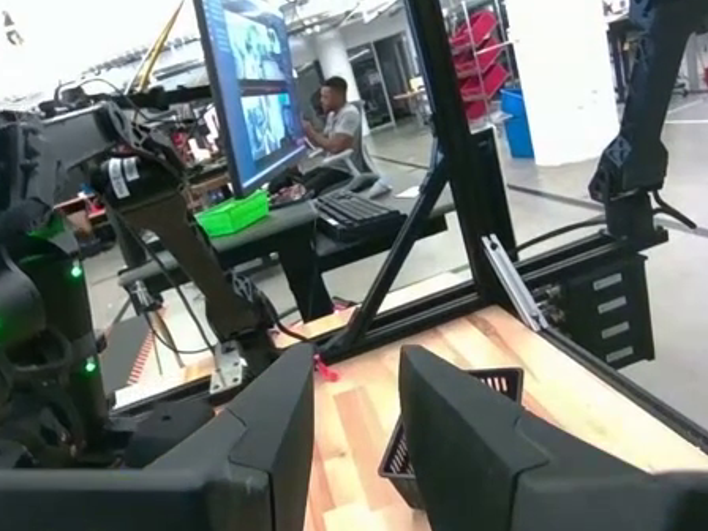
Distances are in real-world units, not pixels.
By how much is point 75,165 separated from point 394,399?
0.450 m

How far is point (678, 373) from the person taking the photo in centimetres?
188.3

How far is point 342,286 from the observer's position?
1.246 metres

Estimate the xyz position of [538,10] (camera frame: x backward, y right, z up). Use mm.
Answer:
(-4122, 1416, 1982)

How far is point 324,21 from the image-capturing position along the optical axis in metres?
4.825

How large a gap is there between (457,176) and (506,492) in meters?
0.698

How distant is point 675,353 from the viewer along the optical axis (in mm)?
1991

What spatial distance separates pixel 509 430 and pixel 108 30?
5.390 metres

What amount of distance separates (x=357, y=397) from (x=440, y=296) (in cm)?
23.5

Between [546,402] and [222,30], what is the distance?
2.839 ft

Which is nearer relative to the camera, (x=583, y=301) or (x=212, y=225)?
(x=583, y=301)

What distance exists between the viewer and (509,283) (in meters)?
0.732

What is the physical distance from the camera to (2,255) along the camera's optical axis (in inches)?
9.55

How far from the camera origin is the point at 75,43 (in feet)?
14.529

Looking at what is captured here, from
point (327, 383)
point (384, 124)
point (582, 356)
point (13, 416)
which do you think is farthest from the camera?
point (384, 124)

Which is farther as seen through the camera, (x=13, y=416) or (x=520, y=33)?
(x=520, y=33)

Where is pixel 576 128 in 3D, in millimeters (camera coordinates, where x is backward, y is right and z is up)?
(-4378, 1810, 1122)

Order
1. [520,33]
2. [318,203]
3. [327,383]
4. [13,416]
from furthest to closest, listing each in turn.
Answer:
[520,33]
[318,203]
[327,383]
[13,416]

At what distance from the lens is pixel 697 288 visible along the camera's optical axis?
2.367 meters

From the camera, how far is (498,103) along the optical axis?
5115 mm

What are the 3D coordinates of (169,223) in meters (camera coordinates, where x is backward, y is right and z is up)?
(-0.535, -0.198, 0.045)

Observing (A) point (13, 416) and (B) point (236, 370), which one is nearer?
(A) point (13, 416)

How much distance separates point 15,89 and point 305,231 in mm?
4632
